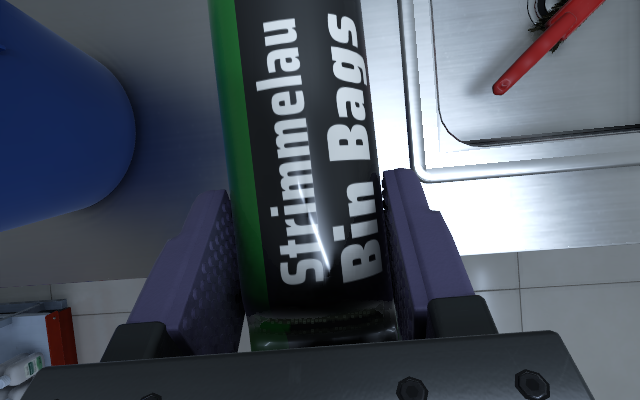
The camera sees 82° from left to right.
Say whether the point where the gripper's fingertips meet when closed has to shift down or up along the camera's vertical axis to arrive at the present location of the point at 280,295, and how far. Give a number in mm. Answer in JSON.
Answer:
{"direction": "down", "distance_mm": 18}

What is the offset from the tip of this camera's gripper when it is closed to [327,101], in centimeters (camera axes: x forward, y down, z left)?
(-3.1, -3.5, -0.5)

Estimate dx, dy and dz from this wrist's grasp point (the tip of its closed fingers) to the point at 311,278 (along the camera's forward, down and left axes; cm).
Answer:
(-3.2, 1.3, -0.1)

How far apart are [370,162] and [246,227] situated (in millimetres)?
41

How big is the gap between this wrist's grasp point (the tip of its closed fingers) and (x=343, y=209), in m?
0.032

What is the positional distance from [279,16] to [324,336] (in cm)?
10.1

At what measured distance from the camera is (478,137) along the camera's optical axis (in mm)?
595

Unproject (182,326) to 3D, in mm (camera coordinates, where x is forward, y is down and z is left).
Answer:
(84, 29, 31)

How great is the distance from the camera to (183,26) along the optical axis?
0.454 metres

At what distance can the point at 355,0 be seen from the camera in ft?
0.363

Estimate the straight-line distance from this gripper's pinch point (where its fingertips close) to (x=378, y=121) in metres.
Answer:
0.334

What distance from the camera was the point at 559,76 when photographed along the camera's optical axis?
0.579 m

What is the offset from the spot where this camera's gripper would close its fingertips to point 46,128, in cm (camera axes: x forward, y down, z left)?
(17.8, -6.8, 22.6)

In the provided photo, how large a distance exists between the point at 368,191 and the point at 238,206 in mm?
38

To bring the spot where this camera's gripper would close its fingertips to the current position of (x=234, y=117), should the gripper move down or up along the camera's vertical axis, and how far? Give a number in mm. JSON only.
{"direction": "up", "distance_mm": 31}

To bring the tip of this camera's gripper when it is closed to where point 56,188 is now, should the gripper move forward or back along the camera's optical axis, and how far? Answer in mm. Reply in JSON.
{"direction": "forward", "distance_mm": 222}

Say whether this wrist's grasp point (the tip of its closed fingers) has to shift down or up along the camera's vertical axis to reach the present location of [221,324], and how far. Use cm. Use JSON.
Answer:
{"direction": "down", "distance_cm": 2.8}

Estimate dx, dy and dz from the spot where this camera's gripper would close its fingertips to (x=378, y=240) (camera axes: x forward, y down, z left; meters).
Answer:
(-0.022, 0.004, -0.020)

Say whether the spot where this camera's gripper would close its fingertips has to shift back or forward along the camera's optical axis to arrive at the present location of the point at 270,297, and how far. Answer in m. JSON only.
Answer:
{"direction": "back", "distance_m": 0.029}

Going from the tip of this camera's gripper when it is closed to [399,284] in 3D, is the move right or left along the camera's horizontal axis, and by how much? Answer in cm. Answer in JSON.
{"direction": "right", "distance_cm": 2.3}
